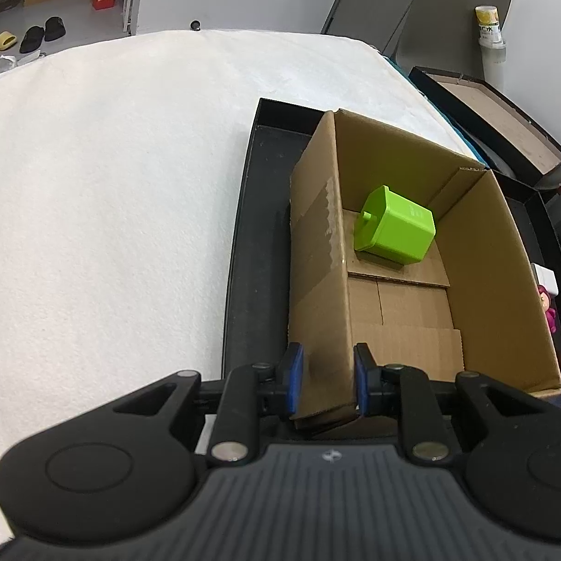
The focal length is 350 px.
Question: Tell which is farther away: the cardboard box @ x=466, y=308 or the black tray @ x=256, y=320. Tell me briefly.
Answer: I'd go with the cardboard box.

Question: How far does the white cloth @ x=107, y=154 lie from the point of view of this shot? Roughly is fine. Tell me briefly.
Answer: Approximately 0.27m.

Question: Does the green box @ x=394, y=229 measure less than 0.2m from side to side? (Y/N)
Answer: Y.

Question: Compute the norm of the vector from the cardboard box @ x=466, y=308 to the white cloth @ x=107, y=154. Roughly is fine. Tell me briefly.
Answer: Just about 0.36m.

